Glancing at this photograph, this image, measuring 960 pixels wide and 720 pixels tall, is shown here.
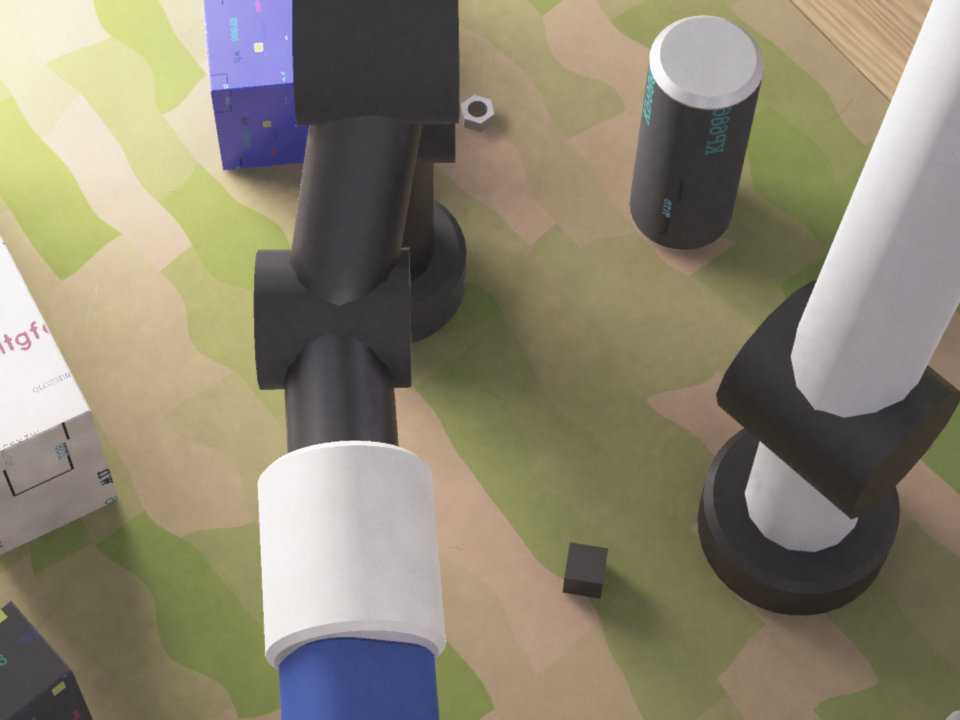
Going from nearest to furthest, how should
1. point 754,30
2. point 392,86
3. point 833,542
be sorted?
point 392,86 → point 833,542 → point 754,30

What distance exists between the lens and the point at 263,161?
1.14m

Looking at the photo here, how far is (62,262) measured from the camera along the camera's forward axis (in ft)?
3.66

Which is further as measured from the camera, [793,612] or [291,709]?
[793,612]

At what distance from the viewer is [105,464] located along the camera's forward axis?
1.02 m

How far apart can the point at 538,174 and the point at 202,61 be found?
192 mm

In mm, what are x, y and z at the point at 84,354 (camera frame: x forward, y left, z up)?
(1090, 196, 3)

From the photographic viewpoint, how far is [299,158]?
114.0 centimetres

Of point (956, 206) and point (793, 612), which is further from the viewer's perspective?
point (793, 612)

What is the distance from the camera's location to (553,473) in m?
1.06

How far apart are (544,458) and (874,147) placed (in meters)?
0.31

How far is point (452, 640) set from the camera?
40.22 inches

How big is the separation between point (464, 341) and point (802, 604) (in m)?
0.21

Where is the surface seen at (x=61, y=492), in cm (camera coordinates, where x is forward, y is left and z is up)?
(101.7, 19.4, -6.1)

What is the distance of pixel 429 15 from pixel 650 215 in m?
0.30

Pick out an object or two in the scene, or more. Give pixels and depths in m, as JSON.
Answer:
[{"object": "nut", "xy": [477, 105], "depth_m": 1.159}, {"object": "block", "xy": [585, 570], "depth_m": 1.019}]

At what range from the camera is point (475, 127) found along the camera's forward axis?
115.3 cm

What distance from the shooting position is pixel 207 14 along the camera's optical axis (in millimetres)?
1101
